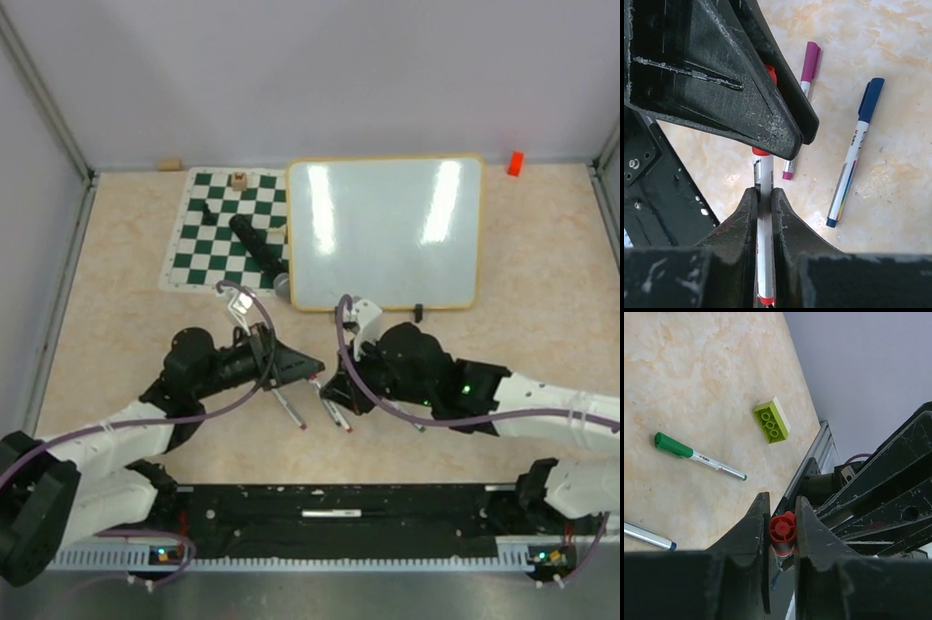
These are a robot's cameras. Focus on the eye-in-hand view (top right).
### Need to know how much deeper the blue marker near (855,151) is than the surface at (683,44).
13.1 centimetres.

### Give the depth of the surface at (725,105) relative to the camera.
12.1 centimetres.

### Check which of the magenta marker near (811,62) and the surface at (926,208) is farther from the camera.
The magenta marker near (811,62).

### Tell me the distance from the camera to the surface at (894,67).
25.6 centimetres.

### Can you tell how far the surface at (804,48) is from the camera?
29.5 centimetres.

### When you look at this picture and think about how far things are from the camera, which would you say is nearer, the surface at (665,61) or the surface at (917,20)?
The surface at (665,61).

